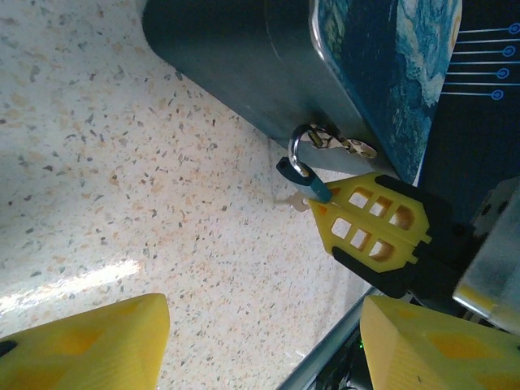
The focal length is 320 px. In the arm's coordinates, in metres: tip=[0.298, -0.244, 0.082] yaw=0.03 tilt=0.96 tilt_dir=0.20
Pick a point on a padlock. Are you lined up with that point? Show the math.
Padlock: pixel (293, 170)
Going straight down, the gripper lands at: (127, 243)
Gap right in the image ≈ 0.069 m
Gap up in the image ≈ 0.024 m
Image right, in the arm's axes = (cos(yaw), sin(yaw)) = (cos(0.03), sin(0.03)) = (1.000, 0.030)
Image up, in the arm's axes = (-sin(yaw), cos(yaw)) = (-0.030, 1.000)
Move = gap right × image right + gap up × image up = 0.069 × (1.000, 0.030) + 0.024 × (-0.030, 1.000) = (0.068, 0.026) m
New position = tip + move = (0.298, -0.244) + (0.068, 0.026) = (0.366, -0.218) m
Distance to move = √(0.068² + 0.026²) = 0.073 m
Lined up (within 0.02 m)? 0.073 ≥ 0.02, so no
